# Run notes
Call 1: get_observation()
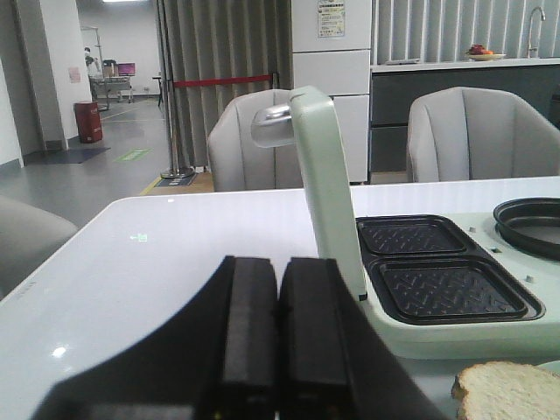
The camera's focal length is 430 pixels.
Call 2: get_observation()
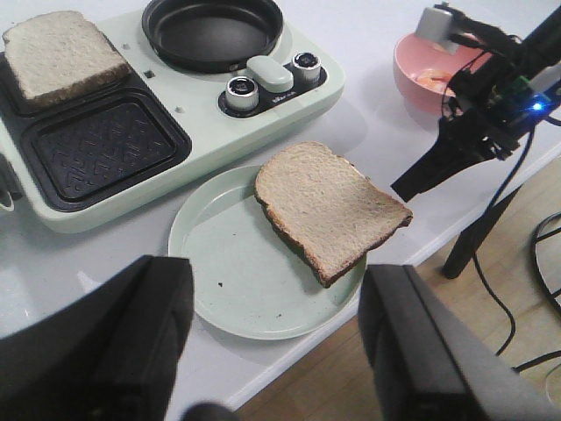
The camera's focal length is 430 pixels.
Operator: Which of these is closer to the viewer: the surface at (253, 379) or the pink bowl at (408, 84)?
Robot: the surface at (253, 379)
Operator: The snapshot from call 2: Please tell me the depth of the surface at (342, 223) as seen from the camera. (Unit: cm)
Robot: 40.3 cm
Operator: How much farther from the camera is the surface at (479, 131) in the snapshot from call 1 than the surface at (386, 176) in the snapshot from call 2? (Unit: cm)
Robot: 91.5 cm
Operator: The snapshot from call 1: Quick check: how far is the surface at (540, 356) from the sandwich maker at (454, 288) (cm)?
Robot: 8.8 cm
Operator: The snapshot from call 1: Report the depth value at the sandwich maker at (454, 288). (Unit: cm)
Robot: 42.5 cm
